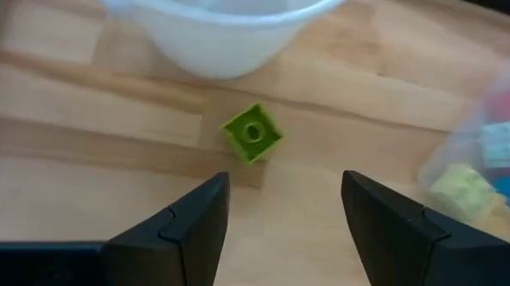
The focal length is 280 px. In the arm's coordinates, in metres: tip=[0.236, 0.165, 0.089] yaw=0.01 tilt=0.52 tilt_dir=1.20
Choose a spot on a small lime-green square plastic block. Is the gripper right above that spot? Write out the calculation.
Small lime-green square plastic block: pixel (253, 134)
Where the gripper would land: (249, 177)
Error right in the image ≈ -0.001 m
Error up in the image ≈ 0.029 m
Image right, in the arm's axes = (cos(yaw), sin(yaw)) = (cos(0.01), sin(0.01)) = (1.000, 0.010)
Image up, in the arm's axes = (-sin(yaw), cos(yaw)) = (-0.010, 1.000)
Move = error right × image right + error up × image up = -0.001 × (1.000, 0.010) + 0.029 × (-0.010, 1.000) = (-0.001, 0.029) m
Goal = tip + move = (0.236, 0.165) + (-0.001, 0.029) = (0.235, 0.194) m
Length of the move = √((-0.001)² + 0.029²) = 0.029 m
Lined up (within 0.02 m)? 0.029 ≥ 0.02, so no
